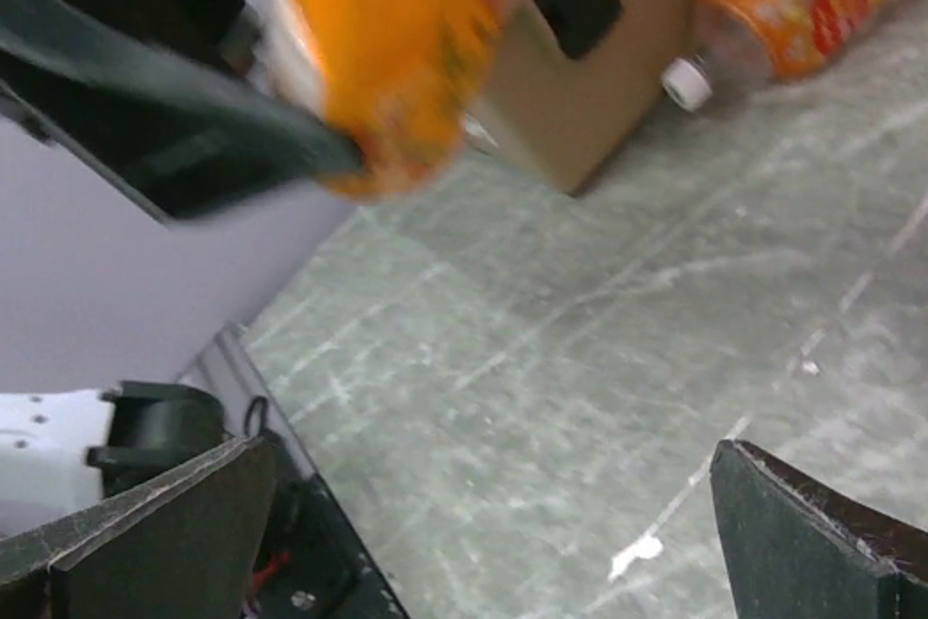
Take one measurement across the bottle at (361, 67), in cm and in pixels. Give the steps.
Real size ≈ 6.4 cm
Endpoints: (267, 67), (489, 67)
Size in pixels = 489 - 267 = 222 px
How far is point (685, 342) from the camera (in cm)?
45.7
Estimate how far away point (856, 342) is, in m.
0.40
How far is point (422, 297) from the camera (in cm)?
63.3
